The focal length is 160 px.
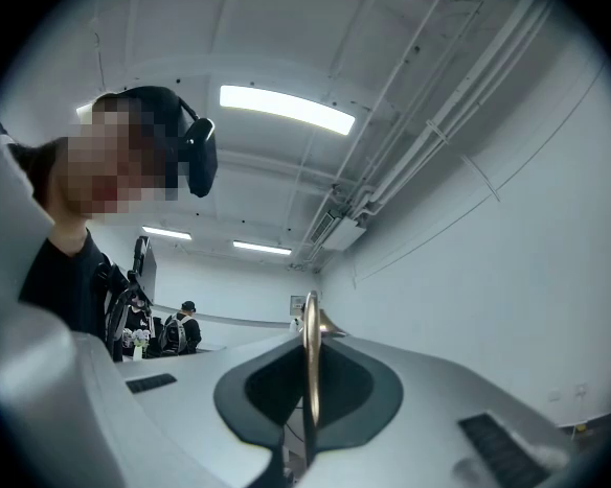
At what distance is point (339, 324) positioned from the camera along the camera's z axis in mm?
3004

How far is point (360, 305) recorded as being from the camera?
8.195 feet

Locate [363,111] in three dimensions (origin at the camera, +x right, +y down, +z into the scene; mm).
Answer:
(691, -1652, 1542)

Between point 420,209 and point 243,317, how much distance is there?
3.987 m

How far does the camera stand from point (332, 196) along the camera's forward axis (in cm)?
234.4

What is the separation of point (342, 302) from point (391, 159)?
109.31 inches

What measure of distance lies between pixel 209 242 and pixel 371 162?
378.1cm

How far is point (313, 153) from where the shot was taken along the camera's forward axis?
2.082 meters

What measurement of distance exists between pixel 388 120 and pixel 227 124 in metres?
2.086

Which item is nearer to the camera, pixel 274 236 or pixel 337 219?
pixel 337 219

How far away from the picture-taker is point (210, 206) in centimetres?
279.3

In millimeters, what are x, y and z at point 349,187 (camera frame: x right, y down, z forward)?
(731, -946, 2475)

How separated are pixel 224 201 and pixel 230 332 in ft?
9.392

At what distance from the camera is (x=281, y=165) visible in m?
2.223

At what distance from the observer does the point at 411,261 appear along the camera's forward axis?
1678 millimetres

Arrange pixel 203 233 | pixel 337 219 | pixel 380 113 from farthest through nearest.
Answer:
pixel 203 233
pixel 337 219
pixel 380 113

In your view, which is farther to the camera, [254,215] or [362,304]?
[254,215]

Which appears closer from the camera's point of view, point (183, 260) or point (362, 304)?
point (362, 304)

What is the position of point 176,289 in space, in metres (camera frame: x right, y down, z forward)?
(-3.097, 1.058, 3.080)

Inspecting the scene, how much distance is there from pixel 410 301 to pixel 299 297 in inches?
114.98

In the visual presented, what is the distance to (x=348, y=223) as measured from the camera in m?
2.328

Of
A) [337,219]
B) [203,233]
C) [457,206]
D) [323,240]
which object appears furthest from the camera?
[203,233]

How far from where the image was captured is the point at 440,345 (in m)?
1.061
